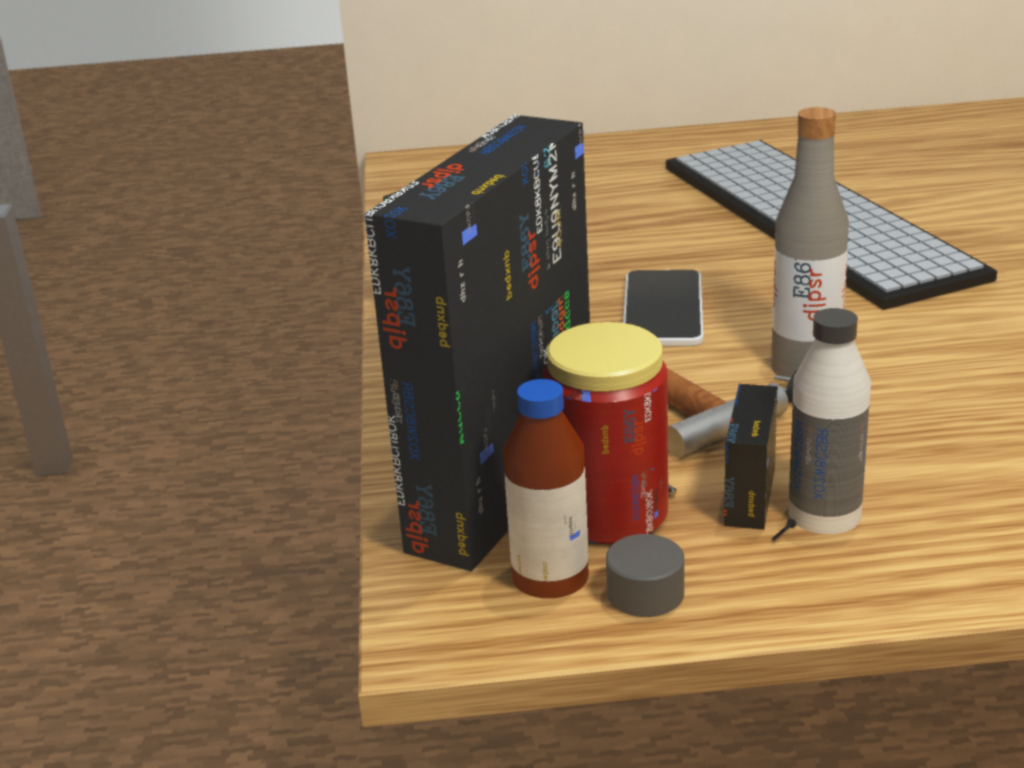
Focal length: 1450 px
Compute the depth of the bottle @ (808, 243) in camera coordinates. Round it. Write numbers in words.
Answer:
One hundred nineteen centimetres.
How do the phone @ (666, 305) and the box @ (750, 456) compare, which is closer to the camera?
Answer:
The box.
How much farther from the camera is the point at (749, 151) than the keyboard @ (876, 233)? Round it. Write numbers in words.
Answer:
Twenty-three centimetres.
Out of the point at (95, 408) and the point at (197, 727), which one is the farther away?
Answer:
The point at (95, 408).
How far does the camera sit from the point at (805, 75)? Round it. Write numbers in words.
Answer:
One hundred eighty-three centimetres.
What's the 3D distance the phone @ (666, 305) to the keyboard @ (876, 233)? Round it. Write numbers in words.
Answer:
Twenty-six centimetres.
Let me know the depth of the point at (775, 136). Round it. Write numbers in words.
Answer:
One hundred seventy-nine centimetres.
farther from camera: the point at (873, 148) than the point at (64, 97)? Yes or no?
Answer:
No.
